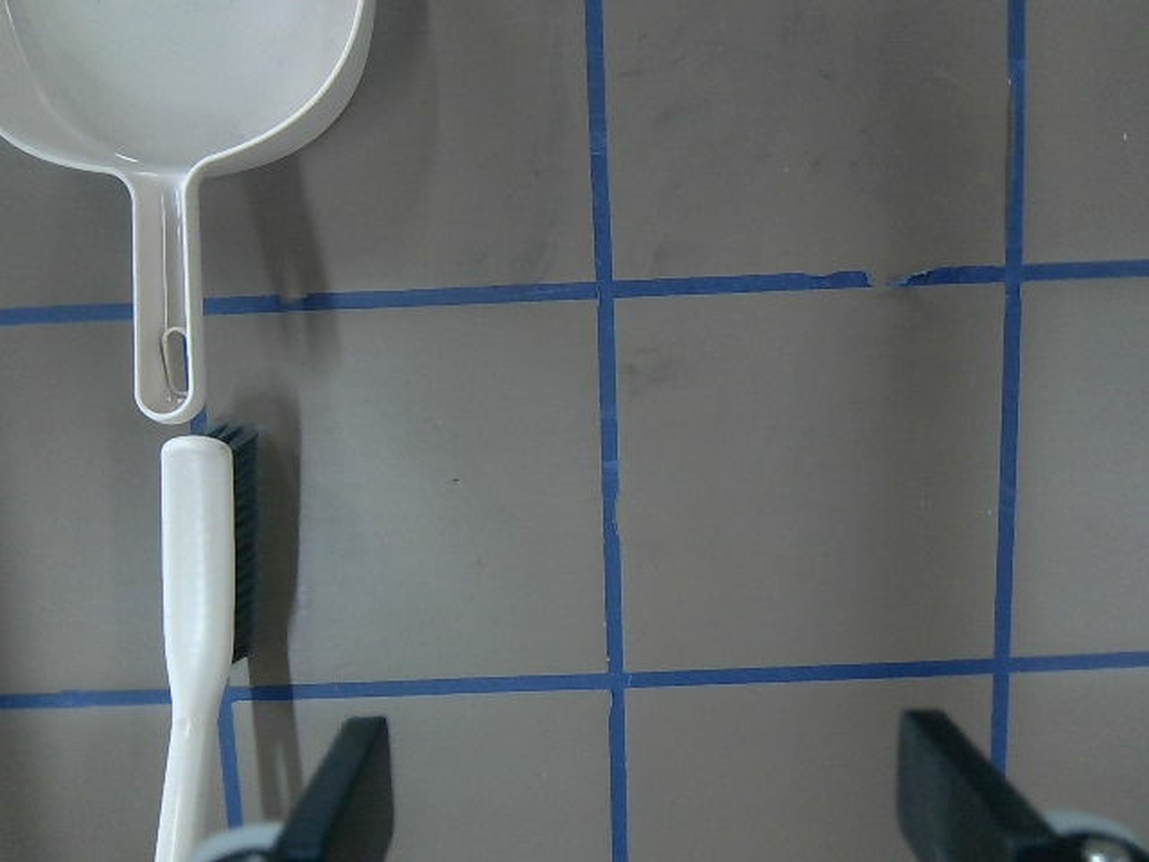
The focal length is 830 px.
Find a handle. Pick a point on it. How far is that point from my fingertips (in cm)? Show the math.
Where the fingertips would meet: at (641, 737), depth ≈ 16.0 cm
Handle: at (166, 202), depth ≈ 41.8 cm
Forward = object depth - fingertip depth = 41.8 - 16.0 = 25.8 cm
Right of the fingertips ≈ -22.2 cm
Down from the fingertips ≈ -17.3 cm
Straight-line distance = √(forward² + right² + down²) = √(25.8² + (-22.2)² + (-17.3)²) = 38.2 cm
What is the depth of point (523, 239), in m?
0.481
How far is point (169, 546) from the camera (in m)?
0.451
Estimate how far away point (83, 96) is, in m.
0.472
